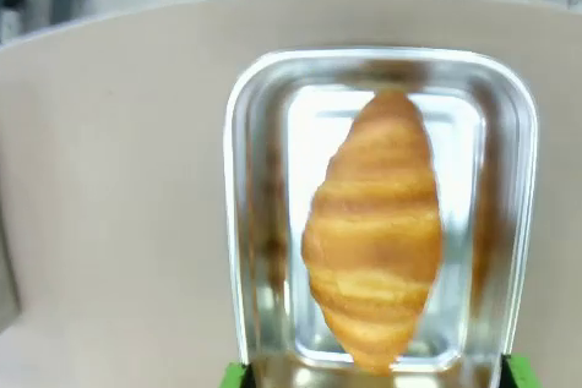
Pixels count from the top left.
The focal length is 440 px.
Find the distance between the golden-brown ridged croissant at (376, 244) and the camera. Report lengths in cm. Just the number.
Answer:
19.1
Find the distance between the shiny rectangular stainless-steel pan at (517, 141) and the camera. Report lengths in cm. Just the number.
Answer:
17.6
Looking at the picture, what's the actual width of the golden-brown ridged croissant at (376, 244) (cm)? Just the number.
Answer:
6.3
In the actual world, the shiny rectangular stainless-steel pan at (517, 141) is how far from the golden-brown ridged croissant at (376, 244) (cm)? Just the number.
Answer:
7.6
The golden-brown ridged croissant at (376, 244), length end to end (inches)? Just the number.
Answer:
5.0
